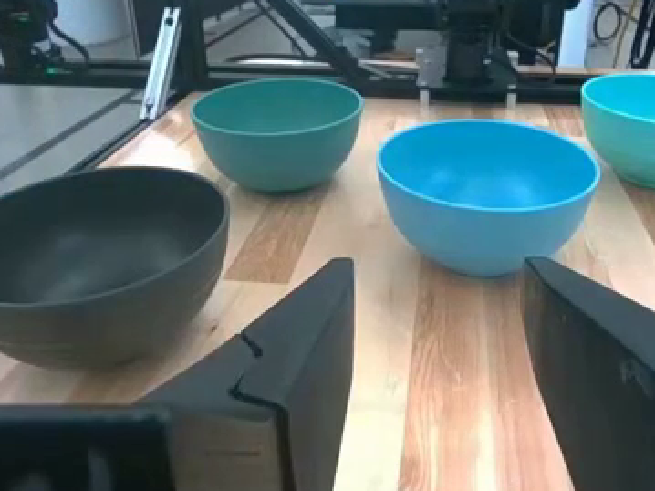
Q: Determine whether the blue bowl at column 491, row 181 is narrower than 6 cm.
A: No
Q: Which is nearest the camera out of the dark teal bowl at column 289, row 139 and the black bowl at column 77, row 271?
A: The black bowl
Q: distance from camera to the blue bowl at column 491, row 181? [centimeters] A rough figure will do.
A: 48 cm
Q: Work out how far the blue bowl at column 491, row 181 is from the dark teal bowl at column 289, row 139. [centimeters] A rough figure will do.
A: 16 cm
